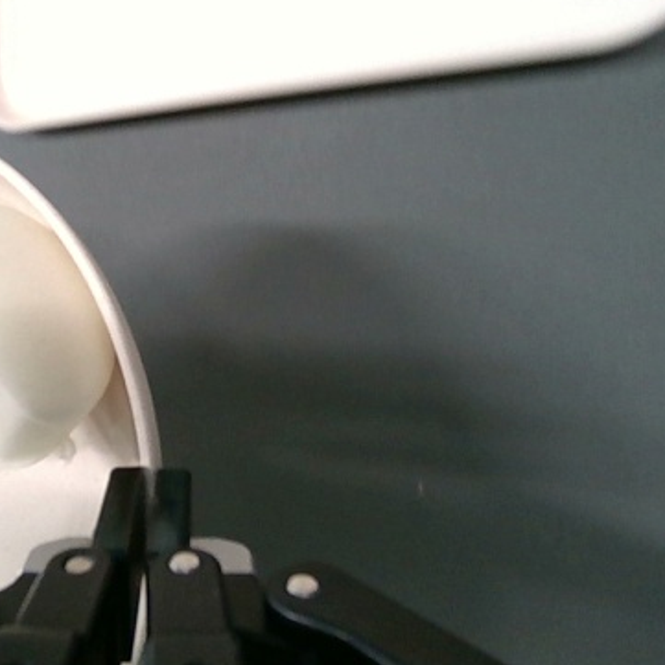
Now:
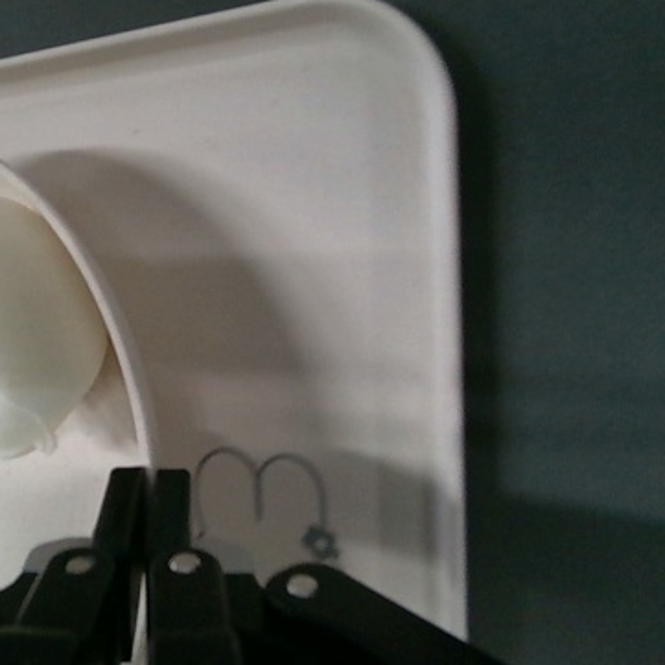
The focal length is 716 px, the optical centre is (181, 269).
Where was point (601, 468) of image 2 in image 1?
out of view
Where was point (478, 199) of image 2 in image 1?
out of view
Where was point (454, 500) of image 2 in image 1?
out of view
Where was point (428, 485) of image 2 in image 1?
out of view
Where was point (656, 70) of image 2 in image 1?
out of view
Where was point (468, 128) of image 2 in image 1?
out of view
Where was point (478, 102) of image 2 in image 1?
out of view
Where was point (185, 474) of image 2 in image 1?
on the gripper
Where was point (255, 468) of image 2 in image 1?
out of view
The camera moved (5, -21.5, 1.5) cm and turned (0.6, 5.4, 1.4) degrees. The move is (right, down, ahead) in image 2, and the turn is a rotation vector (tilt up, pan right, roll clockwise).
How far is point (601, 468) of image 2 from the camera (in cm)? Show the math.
In image 1: out of view, so can't triangulate
Estimated depth ≈ 16.4 cm
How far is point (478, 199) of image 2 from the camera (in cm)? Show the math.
In image 1: out of view, so can't triangulate
Estimated depth ≈ 17.4 cm
